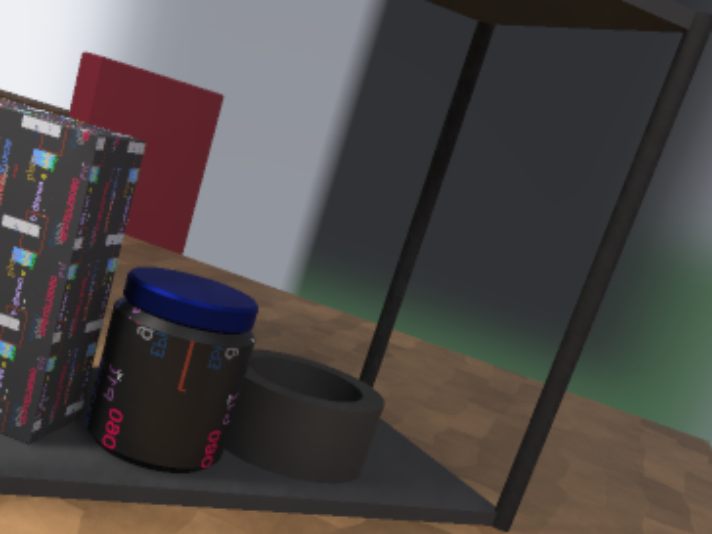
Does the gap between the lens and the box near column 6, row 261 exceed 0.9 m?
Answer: No
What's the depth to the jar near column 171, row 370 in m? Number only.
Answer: 0.457
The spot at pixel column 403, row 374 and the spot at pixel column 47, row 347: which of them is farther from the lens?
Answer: spot at pixel column 403, row 374
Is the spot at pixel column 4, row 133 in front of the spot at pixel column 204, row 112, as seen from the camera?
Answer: Yes
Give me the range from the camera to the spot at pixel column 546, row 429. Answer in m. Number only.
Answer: 0.571
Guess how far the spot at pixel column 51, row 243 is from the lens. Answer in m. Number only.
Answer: 0.439
